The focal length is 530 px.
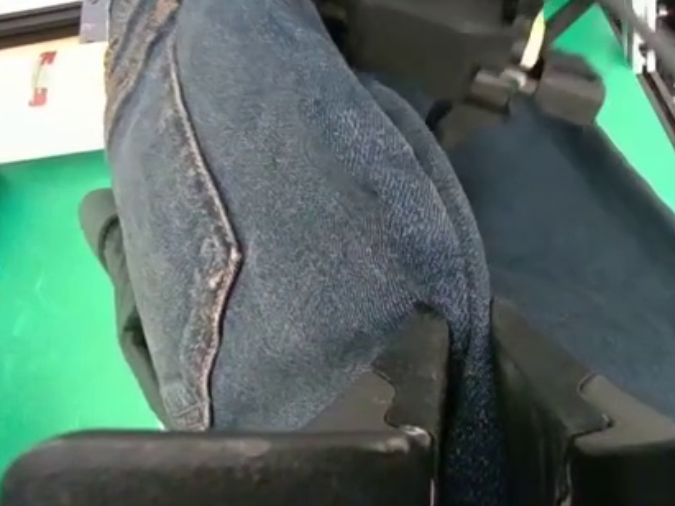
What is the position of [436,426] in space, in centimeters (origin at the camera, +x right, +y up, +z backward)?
(1.2, -2.1, -6.3)

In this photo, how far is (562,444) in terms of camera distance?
61 mm

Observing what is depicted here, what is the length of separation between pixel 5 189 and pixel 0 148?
32mm

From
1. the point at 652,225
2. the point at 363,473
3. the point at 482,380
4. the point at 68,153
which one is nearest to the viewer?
the point at 363,473

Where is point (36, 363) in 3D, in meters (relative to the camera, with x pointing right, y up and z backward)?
(-0.200, -0.074, -0.385)

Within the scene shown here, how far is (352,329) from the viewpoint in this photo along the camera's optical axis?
10.7cm

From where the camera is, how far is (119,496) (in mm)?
39

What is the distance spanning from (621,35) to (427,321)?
0.466 meters

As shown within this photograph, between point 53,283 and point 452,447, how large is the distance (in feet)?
1.286

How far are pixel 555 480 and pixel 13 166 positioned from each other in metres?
0.500

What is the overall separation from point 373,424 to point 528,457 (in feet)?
0.098

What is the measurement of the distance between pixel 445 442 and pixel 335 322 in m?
0.033

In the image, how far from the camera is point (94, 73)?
433 millimetres

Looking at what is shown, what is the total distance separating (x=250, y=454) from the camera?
3.6 centimetres

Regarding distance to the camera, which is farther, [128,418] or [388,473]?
[128,418]

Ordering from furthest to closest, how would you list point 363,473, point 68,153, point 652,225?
1. point 68,153
2. point 652,225
3. point 363,473

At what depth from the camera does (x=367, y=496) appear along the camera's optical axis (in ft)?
0.118

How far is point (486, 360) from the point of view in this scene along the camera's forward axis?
93 mm

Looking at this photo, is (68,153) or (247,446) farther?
(68,153)

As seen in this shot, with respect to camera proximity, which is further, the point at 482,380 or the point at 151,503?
the point at 482,380

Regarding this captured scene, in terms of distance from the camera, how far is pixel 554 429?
64 mm

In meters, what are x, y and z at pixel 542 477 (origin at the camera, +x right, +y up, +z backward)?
(0.028, -0.031, -0.070)

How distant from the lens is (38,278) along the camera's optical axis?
0.413m
